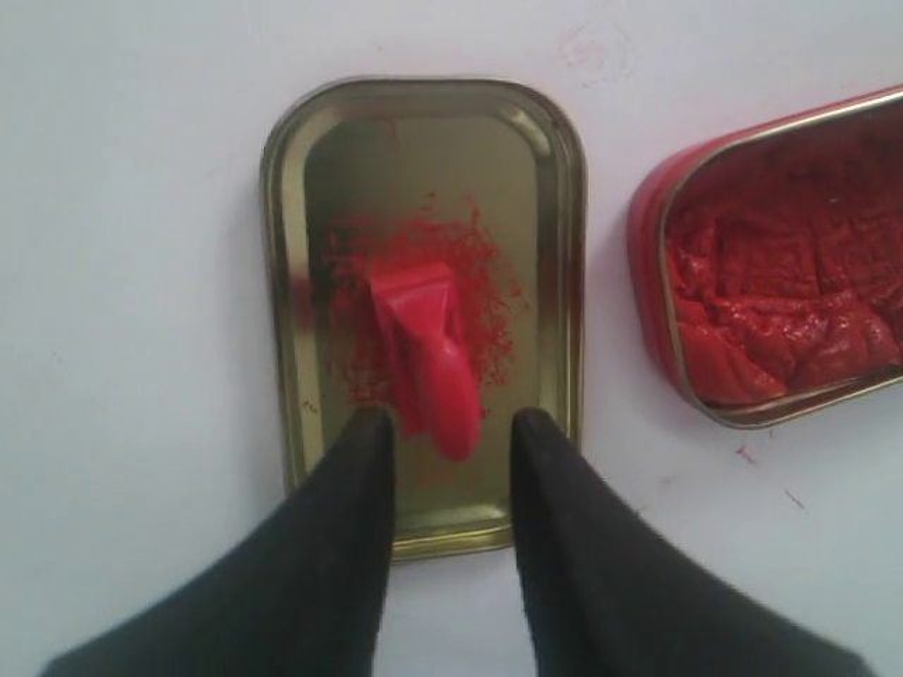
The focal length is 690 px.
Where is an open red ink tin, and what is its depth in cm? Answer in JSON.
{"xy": [790, 270], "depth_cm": 21.7}
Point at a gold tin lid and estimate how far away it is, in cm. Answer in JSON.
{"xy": [559, 212], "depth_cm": 20.3}
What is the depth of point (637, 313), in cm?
21.4
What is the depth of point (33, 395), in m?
0.186
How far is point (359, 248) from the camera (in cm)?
19.4
